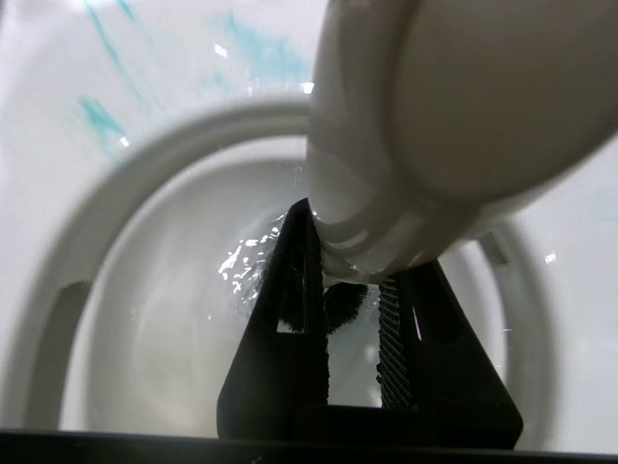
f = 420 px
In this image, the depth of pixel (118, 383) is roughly 0.305 metres.
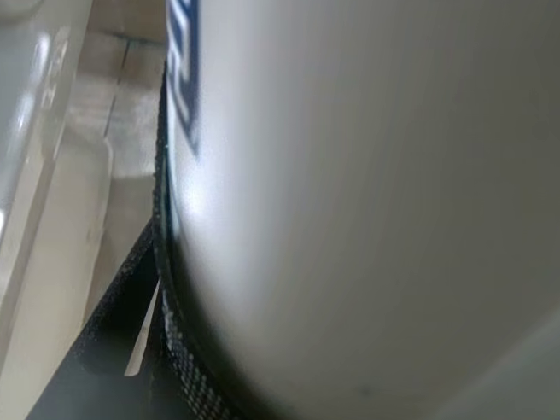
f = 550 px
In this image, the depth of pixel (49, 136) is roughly 0.284 metres.
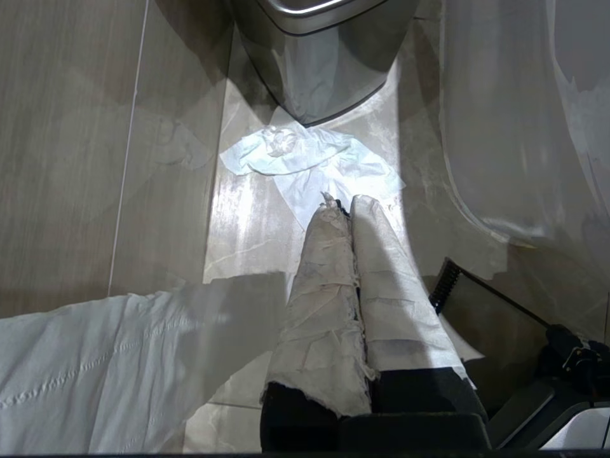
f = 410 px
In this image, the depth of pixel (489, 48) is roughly 0.513 metres.
